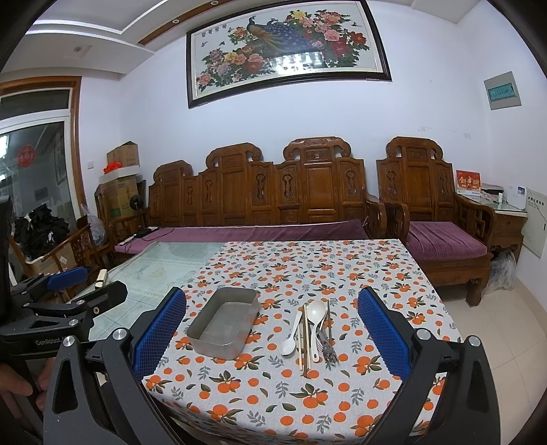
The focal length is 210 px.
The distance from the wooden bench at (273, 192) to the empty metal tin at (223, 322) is 1253 mm.
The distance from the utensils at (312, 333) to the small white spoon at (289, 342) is 54 mm.
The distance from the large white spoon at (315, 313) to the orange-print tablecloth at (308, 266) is 272 mm.
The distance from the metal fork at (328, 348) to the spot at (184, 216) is 1810 mm.
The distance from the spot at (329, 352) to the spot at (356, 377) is 87 mm.
